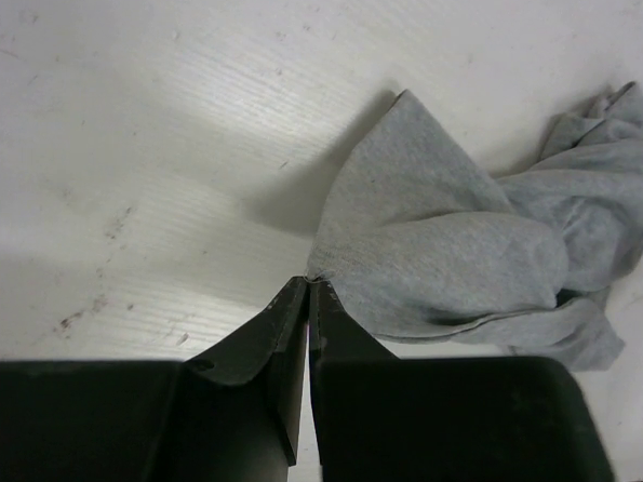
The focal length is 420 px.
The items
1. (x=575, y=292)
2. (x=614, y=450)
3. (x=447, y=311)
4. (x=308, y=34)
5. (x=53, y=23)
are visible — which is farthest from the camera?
(x=614, y=450)

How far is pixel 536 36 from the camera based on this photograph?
28.4 cm

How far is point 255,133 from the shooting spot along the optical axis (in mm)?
206

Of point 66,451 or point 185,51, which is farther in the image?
point 185,51

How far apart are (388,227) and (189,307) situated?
11.0 centimetres

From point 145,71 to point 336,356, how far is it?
15.6 cm

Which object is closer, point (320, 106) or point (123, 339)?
point (123, 339)

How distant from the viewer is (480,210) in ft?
0.857

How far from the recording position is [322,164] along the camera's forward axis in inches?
8.97

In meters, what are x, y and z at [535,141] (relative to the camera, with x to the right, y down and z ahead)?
(0.158, -0.074, 0.308)

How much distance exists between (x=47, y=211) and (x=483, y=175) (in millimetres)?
231

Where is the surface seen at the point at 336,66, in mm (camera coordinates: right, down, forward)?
(8, -91, 219)

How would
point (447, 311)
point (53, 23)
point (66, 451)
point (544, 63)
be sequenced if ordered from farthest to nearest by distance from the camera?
point (544, 63) > point (447, 311) > point (53, 23) > point (66, 451)

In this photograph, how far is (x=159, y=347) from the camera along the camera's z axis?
0.208m

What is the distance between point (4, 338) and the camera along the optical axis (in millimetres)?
175

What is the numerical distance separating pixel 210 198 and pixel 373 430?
0.185 metres

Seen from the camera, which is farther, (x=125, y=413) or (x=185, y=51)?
(x=185, y=51)

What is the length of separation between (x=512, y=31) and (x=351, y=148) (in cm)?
14.3

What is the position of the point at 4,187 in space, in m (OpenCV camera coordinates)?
(-0.124, -0.021, 0.163)

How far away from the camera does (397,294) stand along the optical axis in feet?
0.710

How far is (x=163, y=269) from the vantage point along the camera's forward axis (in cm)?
20.0

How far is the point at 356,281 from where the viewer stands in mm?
200
